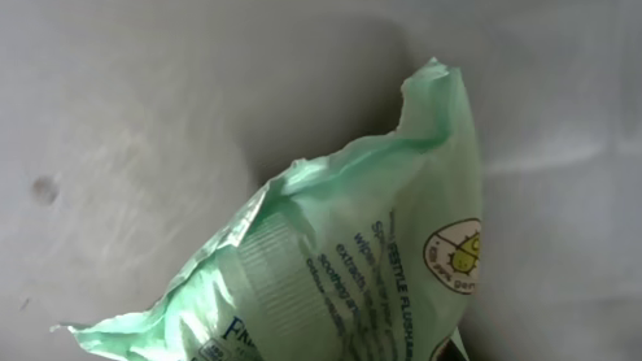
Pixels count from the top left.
Question: Depth estimate for the spot at pixel 558,333, please.
Answer: 11.1 centimeters

Question: What distance is there between the spot at pixel 130,146 and the spot at pixel 64,14?
Answer: 3.2 centimeters

Question: I'd like the distance from the camera to the spot at pixel 527,40.
Answer: 9.1 centimeters

